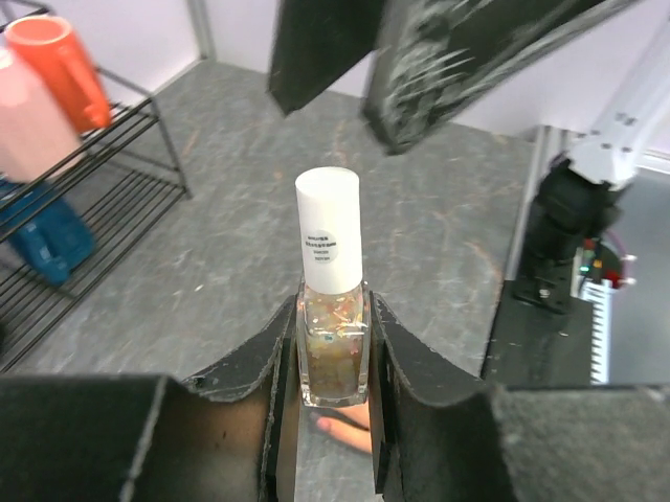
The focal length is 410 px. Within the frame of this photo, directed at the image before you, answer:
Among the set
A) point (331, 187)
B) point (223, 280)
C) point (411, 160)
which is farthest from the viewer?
point (411, 160)

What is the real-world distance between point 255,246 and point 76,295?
22.9 centimetres

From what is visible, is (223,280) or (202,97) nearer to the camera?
(223,280)

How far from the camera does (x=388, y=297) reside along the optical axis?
1.701ft

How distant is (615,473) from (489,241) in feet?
1.91

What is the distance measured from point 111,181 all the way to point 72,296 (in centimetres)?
21.9

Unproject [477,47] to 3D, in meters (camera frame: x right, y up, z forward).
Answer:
(0.026, 0.038, 0.076)

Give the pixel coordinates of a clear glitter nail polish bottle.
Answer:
[332, 341]

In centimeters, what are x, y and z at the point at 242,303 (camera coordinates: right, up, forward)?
(-12.2, -6.4, 50.8)

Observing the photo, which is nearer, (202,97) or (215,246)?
(215,246)

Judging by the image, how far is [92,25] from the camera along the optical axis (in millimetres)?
669

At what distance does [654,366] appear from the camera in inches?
18.29

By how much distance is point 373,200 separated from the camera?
626 millimetres

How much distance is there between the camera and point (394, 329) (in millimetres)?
112

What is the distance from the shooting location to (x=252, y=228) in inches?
23.04

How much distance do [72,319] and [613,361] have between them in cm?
63.9

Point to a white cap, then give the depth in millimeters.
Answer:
(328,229), 102 millimeters

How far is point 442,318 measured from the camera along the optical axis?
1.645ft

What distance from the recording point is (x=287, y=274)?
0.54m
